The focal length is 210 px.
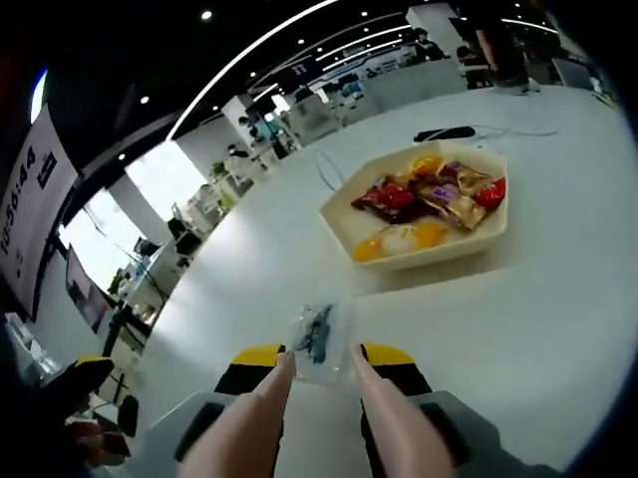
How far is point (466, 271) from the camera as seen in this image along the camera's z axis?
0.133 meters

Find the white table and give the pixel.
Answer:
(518, 329)

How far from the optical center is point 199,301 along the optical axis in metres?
0.327

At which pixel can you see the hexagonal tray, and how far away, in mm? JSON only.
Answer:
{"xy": [424, 204], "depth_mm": 184}

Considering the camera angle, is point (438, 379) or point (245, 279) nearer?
point (438, 379)

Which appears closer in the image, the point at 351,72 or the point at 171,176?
the point at 171,176

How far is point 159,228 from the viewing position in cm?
363.9

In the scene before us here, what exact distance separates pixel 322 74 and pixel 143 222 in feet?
14.483

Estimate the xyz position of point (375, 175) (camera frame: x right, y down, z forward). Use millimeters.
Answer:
(73, -100, 277)

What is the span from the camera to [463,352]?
0.097m

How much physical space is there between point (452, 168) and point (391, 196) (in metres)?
0.082

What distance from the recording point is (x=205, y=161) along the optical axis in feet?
15.556

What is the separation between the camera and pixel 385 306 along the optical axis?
0.502ft

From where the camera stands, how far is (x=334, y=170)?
432 mm

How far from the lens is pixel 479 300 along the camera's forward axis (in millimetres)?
112

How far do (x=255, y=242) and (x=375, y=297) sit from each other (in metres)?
0.268

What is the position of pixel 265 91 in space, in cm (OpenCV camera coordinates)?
(-176.3, -481.3, 502.2)

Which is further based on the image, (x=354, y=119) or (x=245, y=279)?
(x=354, y=119)

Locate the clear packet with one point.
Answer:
(317,339)

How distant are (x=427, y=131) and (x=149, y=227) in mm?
5053
